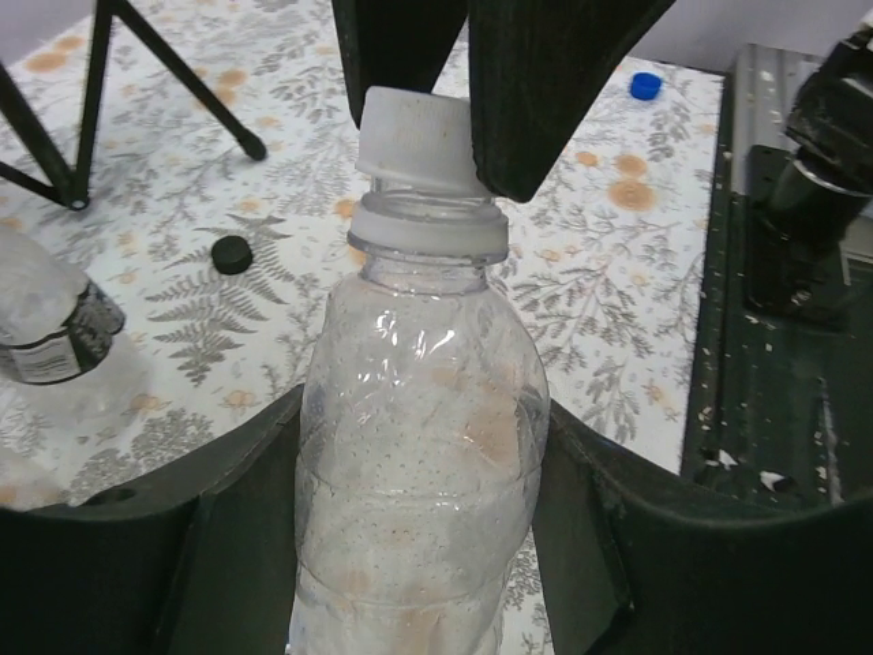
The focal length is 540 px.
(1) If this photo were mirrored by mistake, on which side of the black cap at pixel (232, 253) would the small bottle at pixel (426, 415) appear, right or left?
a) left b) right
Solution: a) left
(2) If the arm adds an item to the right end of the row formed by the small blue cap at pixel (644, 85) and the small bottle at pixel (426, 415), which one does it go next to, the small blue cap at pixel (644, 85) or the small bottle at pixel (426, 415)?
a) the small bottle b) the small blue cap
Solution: b) the small blue cap
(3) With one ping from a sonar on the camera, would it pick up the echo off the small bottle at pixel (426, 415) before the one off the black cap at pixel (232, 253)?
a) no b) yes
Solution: b) yes
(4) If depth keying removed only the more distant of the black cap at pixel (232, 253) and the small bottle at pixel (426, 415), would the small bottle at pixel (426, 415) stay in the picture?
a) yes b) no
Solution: a) yes
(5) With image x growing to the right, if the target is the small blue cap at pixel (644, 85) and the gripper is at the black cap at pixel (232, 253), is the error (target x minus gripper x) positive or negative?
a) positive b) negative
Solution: a) positive
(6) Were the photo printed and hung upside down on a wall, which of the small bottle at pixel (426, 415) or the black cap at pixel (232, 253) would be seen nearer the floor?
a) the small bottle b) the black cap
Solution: b) the black cap
